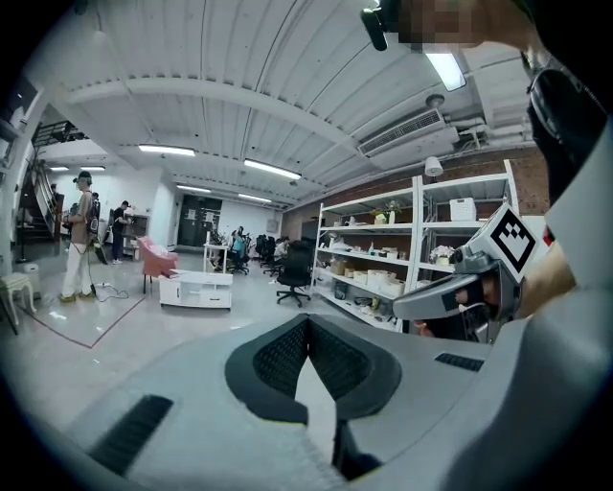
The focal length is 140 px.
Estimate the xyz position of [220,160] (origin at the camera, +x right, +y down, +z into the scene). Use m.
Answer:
(-2.063, -1.962, 2.887)

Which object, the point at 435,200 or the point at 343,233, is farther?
the point at 343,233

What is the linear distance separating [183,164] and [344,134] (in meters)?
4.33

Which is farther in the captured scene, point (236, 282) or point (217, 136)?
point (236, 282)

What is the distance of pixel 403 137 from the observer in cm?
147.0

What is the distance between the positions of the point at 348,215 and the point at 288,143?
76.73 inches

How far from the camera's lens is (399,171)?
6.826 ft

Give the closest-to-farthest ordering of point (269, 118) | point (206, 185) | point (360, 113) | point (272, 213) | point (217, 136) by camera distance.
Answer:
point (360, 113), point (269, 118), point (217, 136), point (206, 185), point (272, 213)

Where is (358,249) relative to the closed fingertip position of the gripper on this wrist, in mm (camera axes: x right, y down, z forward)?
(762, 51, 1997)

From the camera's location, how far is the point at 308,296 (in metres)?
2.72

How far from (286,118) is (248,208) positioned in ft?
14.52

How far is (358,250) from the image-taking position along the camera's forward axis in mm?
2107

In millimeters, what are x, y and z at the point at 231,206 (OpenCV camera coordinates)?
(-2944, -1403, 5158)

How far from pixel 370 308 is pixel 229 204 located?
5642 mm

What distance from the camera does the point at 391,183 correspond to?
2.32 m

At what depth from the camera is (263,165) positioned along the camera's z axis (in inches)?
101.89

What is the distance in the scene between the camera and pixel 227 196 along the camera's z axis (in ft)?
16.53

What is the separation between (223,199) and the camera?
5.07 meters

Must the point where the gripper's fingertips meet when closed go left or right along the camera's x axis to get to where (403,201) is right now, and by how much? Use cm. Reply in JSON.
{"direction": "right", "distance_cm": 137.3}

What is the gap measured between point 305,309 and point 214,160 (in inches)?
149.50

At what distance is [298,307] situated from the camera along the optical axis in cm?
234.1

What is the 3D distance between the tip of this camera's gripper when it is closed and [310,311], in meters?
2.40

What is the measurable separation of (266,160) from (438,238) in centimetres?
361.5

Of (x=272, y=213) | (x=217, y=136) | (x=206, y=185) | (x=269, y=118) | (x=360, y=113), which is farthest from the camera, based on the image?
(x=272, y=213)

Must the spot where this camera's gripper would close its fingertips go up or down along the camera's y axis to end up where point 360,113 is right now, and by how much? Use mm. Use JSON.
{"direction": "up", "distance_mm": 1795}

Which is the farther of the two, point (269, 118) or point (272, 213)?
point (272, 213)

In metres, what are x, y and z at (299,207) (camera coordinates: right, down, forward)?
(-0.318, -1.387, 5.591)
